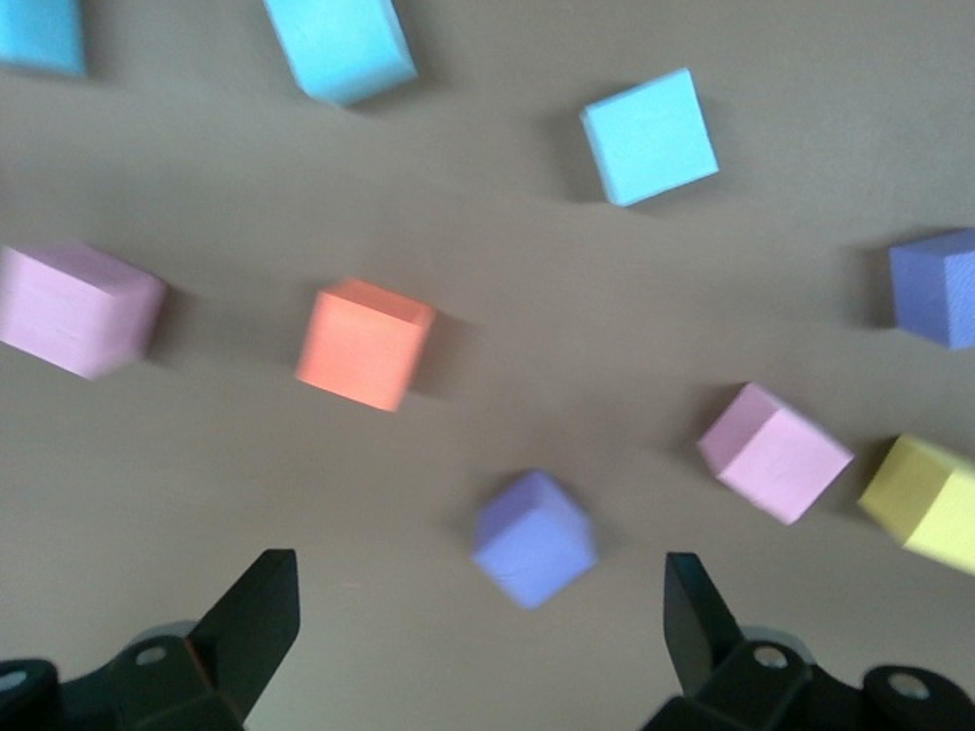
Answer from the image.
How deep is the light blue block at 645,131 relative to the fingertips, in the gripper's pointing direction?
about 20.6 cm

How deep is the purple cube at 534,538 relative to the fingertips, in the gripper's pointing direction?
about 26.1 cm

How deep is the orange block at 366,332 relative to the fingertips, in the gripper's pointing direction?
about 23.3 cm

How deep is the purple block at 76,308 relative to the fingertips, in the gripper's pointing direction?
about 23.8 cm

How far must the end effector travel sideways and vertically to aim directly at the purple block at 76,308?
left: 27.4 cm, then up: 6.9 cm

To grab the orange block at 366,332, do I steer left or right?
left

